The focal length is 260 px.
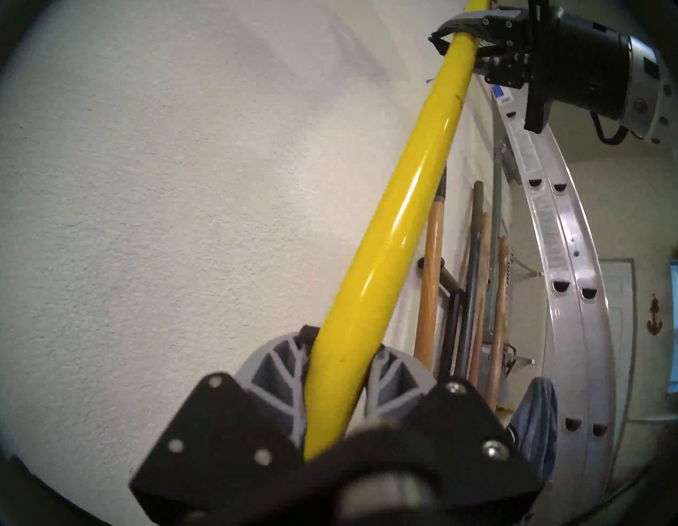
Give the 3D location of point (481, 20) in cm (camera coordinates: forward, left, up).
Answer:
(15.7, -11.0, 18.4)

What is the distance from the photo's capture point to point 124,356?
208mm

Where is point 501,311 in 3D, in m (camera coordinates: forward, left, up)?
(0.782, -0.511, -0.152)

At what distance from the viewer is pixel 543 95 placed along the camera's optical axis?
16.2 cm

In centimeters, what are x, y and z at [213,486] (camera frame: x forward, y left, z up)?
(4.5, 2.5, -4.6)

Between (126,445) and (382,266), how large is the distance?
296 mm

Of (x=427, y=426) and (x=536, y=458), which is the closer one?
(x=427, y=426)

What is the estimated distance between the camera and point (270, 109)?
32.2cm

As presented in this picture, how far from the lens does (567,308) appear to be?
535 millimetres

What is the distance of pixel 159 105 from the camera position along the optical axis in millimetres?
227

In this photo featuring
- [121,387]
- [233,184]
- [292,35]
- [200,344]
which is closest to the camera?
[121,387]

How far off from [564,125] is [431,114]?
295.1 cm

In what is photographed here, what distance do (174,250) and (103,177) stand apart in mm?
93

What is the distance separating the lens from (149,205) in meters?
0.23

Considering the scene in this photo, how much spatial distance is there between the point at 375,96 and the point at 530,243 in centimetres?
244.8

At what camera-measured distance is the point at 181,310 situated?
0.815 feet

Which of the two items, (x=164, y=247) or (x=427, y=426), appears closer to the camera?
(x=427, y=426)

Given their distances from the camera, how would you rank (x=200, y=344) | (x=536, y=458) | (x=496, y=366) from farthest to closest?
1. (x=536, y=458)
2. (x=496, y=366)
3. (x=200, y=344)

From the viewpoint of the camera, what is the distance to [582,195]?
2152 mm

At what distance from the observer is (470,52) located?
17.6cm

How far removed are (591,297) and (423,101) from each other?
64.2cm

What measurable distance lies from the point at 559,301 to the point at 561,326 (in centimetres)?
5.6

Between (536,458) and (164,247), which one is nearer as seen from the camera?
(164,247)
